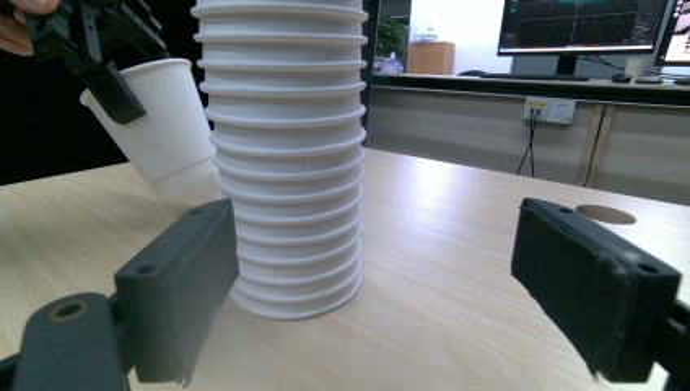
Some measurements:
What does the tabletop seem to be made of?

It looks like light wood or a wood-grain laminate.

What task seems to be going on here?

Grippers seem to be handling white cups, perhaps stacking or unstacking them.

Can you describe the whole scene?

A tall stack of upside-down white cups stands on a light wood-grain table, between the dark jaws of a gripper. To the left, another dark gripper holds a single tilted white cup, with part of a hand visible above it. In the background there are monitors on a desk, a wall outlet with plugs in it, and a plant.

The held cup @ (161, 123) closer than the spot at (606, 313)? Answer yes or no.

no

